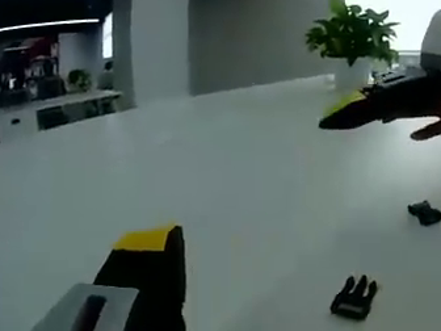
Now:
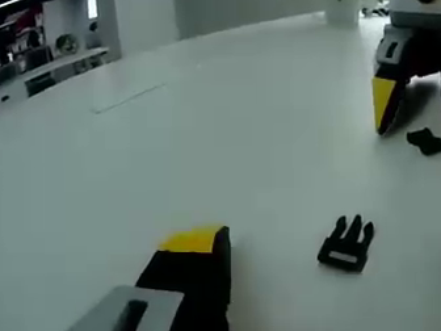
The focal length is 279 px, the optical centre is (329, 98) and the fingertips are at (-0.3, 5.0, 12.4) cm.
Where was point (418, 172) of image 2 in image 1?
[418, 237]
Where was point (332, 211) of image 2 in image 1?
[341, 272]
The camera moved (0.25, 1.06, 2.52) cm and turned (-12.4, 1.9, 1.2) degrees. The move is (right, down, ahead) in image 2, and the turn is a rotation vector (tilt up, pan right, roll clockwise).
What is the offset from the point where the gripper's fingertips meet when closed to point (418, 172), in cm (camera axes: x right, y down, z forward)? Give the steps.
Match in image 1: (418, 237)
Lens distortion: too large to triangulate
Estimated depth ≈ 17.0 cm
Right of the camera ≈ 5.7 cm
Down from the camera ≈ 4.8 cm
From the fingertips = (right, down, depth) - fingertips = (5.7, 4.8, 17.0) - (-0.3, 5.0, 12.4) = (6.0, -0.2, 4.6) cm
Would closing now pinch that exact spot? no
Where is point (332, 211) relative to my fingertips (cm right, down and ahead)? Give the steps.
Match in image 1: (341, 272)
Lens distortion: too large to triangulate
Estimated depth ≈ 14.3 cm
Right of the camera ≈ 0.2 cm
Down from the camera ≈ 6.2 cm
From the fingertips = (right, down, depth) - fingertips = (0.2, 6.2, 14.3) - (-0.3, 5.0, 12.4) = (0.5, 1.2, 1.9) cm
Would closing now pinch that exact spot? no
